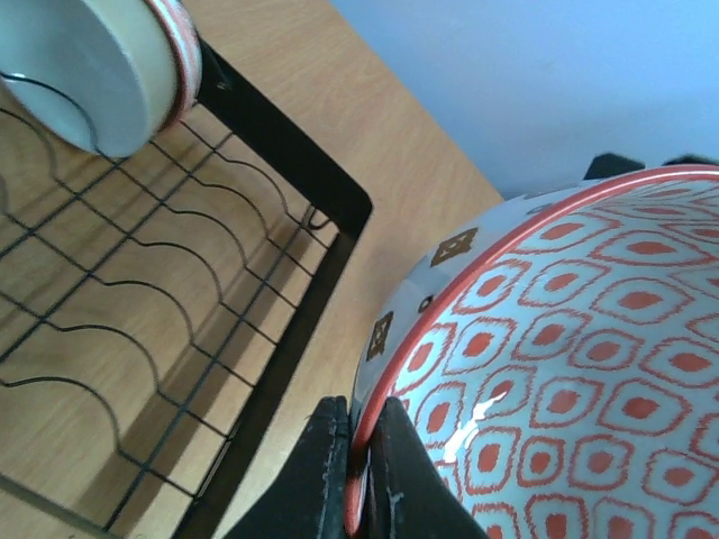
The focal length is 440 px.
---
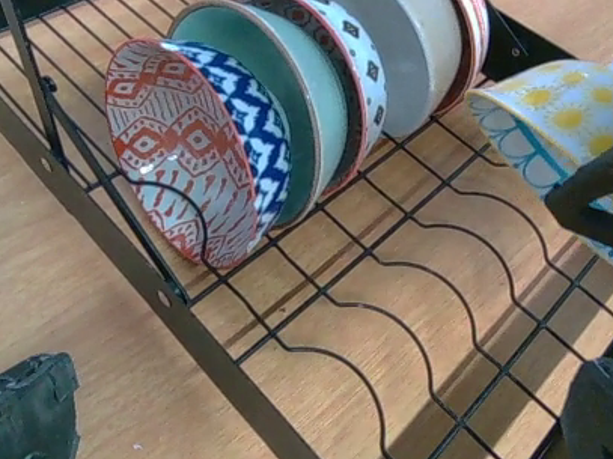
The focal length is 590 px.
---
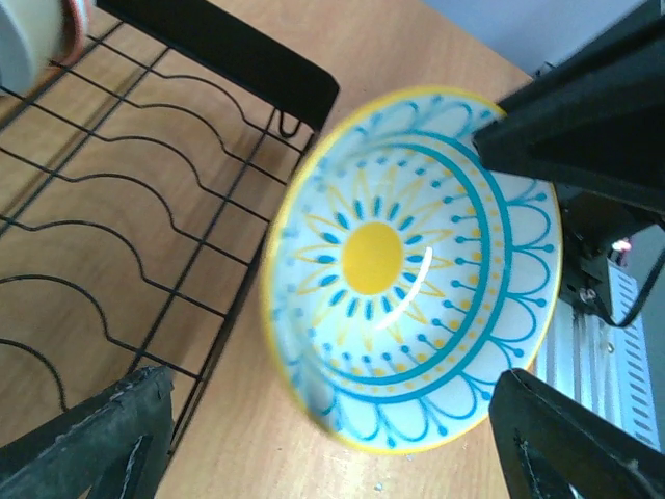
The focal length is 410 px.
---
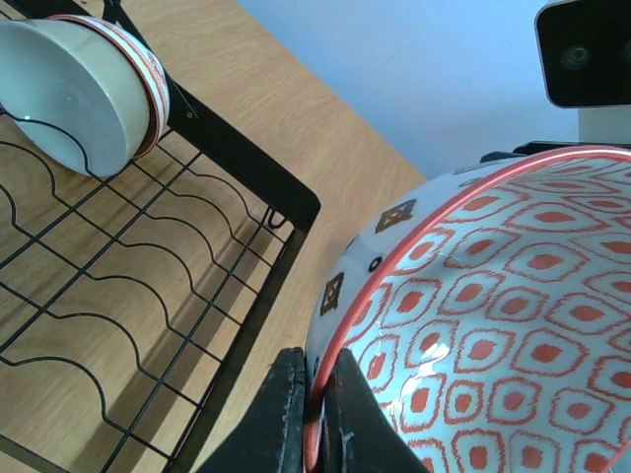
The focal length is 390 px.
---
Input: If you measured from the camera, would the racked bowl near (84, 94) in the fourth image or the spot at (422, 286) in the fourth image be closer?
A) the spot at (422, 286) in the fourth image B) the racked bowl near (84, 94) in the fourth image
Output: A
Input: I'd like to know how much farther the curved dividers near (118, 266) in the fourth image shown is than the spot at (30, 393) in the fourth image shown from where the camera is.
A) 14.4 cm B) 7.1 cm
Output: B
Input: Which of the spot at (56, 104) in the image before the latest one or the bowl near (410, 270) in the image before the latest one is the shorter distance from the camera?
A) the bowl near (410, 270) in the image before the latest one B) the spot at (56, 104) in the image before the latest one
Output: A
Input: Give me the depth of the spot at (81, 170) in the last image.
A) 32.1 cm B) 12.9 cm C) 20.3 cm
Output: A
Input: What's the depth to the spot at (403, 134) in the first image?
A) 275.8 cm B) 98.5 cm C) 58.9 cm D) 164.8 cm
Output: C
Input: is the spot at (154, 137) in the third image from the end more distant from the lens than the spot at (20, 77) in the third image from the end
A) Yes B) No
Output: B
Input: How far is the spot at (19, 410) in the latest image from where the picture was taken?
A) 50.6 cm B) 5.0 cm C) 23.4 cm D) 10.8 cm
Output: C
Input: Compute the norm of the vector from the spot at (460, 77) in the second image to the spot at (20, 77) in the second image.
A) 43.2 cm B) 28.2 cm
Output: B
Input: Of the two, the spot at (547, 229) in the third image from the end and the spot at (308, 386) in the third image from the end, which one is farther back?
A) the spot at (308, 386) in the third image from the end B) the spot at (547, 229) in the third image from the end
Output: B
